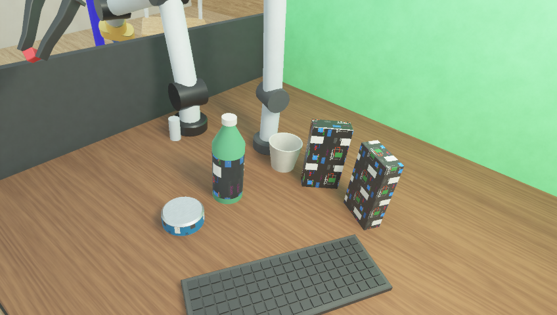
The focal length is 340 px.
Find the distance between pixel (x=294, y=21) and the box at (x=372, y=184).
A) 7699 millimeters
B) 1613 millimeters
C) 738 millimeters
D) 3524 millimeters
C) 738 millimeters
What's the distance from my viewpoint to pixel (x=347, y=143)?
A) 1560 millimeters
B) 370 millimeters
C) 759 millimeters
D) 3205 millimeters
C) 759 millimeters
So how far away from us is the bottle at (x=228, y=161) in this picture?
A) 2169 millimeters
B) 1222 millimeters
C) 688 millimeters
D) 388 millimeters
C) 688 millimeters
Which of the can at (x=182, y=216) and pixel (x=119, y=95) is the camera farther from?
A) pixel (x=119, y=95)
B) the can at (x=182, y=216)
A) pixel (x=119, y=95)
